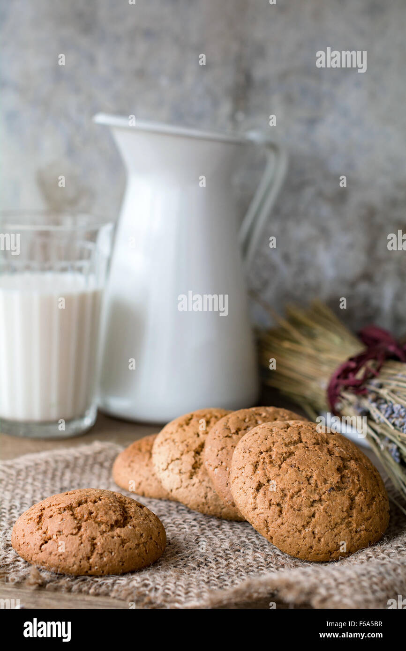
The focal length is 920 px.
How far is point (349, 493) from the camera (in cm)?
43.1
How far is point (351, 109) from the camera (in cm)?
64.7
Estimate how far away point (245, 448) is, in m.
0.439
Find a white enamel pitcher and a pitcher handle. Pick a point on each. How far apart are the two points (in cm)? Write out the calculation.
White enamel pitcher: at (180, 275), depth ≈ 56.8 cm
Pitcher handle: at (262, 194), depth ≈ 61.2 cm
Gap in the image plane ≈ 7.8 cm
Depth gap = 61.2 - 56.8 = 4.4 cm
Total distance = √(gap in the image plane² + depth gap²) = √(7.8² + 4.4²) = 9.0 cm
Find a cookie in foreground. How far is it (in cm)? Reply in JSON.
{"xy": [308, 491], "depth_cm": 42.6}
